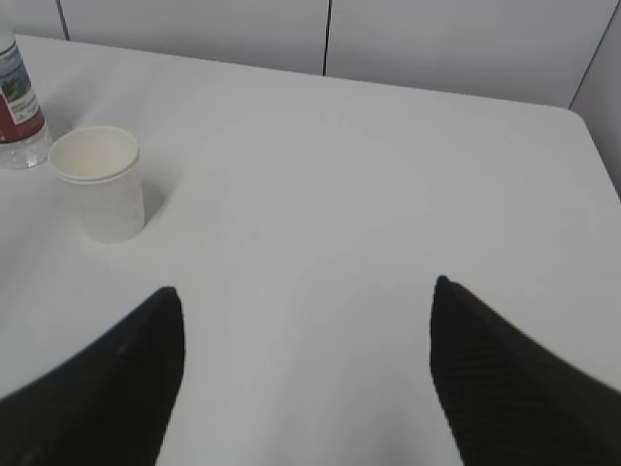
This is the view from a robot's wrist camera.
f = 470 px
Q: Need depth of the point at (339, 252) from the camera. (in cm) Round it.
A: Around 47 cm.
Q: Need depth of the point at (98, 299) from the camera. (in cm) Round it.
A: Around 42 cm.
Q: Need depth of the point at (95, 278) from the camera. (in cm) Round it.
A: Around 43 cm.
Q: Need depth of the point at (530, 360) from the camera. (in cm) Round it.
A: Around 8 cm.
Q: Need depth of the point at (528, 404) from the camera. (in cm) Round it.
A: Around 8 cm.
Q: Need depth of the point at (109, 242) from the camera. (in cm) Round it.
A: Around 46 cm.
